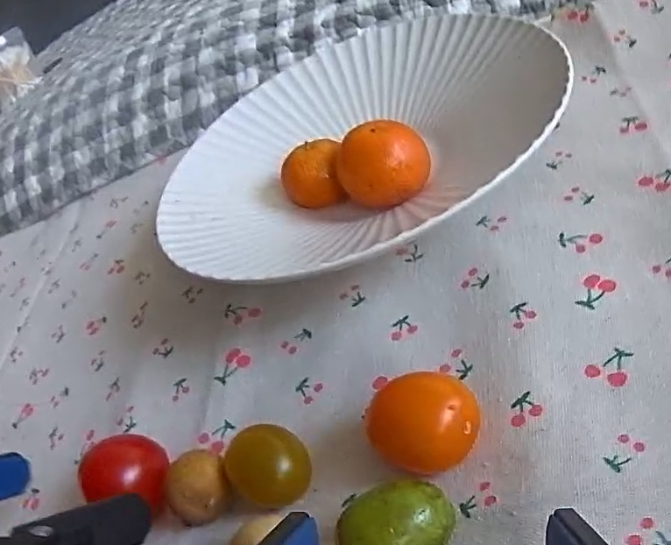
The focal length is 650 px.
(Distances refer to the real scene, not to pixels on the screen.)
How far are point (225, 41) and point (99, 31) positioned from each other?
0.422 meters

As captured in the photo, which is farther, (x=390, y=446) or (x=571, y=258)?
(x=571, y=258)

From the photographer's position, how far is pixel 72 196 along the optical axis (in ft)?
1.652

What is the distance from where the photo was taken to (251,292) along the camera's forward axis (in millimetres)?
310

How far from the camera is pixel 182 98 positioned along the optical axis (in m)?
0.466

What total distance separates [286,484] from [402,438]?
0.144 ft

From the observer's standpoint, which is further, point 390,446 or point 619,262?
point 619,262

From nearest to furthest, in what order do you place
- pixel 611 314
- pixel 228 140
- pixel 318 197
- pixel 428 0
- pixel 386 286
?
pixel 611 314
pixel 386 286
pixel 318 197
pixel 228 140
pixel 428 0

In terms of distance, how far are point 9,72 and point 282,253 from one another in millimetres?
580

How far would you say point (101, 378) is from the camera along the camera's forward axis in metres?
0.324

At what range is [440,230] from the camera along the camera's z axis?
11.21 inches

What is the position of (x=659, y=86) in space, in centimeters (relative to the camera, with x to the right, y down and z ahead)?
(16.0, -10.1, 29.7)

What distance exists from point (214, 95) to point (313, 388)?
0.913 feet

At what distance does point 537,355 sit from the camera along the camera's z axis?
0.213m

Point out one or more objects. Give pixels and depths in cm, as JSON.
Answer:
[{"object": "red tomato", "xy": [124, 470], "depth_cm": 22.9}, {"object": "white ribbed plate", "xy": [504, 69], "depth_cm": 31.2}, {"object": "orange tomato", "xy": [422, 421], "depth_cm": 19.1}, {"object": "green fruit", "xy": [396, 527], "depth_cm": 17.1}, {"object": "yellow-green tomato", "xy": [269, 465], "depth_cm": 20.9}]

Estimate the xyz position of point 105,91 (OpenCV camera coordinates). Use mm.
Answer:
(-193, -153, 508)

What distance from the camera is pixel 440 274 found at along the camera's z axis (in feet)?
0.872

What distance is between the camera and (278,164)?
0.361 m
